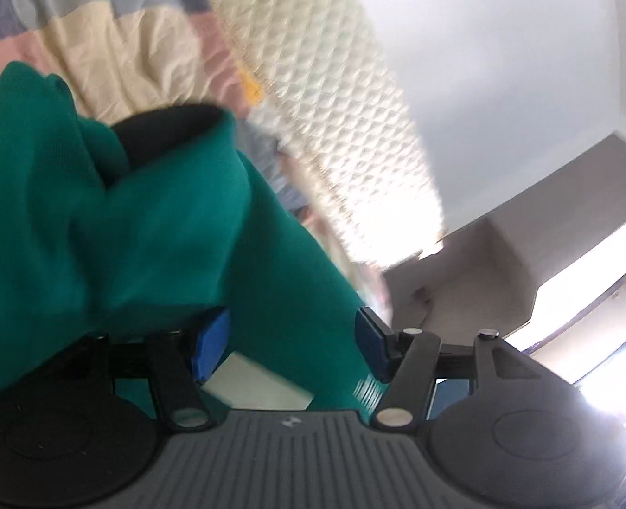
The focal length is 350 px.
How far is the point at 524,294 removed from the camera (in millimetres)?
1458

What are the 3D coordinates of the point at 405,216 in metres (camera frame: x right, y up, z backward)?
(0.367, 0.148, -1.354)

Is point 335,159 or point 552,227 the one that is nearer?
point 335,159

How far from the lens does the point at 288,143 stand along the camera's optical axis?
102.1 cm

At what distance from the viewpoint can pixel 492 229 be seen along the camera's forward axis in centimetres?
154.1

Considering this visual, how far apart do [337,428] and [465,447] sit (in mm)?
24

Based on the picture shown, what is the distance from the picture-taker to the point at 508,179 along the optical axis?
1494 millimetres

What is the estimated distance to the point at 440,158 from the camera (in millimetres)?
1333

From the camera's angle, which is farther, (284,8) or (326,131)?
(326,131)

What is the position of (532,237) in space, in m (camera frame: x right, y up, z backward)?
(1.003, 0.065, -1.378)

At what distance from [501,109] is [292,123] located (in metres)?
0.928

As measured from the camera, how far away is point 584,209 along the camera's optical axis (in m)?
1.308

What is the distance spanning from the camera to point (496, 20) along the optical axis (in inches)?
38.09

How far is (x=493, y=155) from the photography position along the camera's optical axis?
54.56 inches

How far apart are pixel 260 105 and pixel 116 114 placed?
63.7 centimetres

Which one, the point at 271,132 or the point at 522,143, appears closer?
the point at 271,132

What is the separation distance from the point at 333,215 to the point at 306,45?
0.597 meters
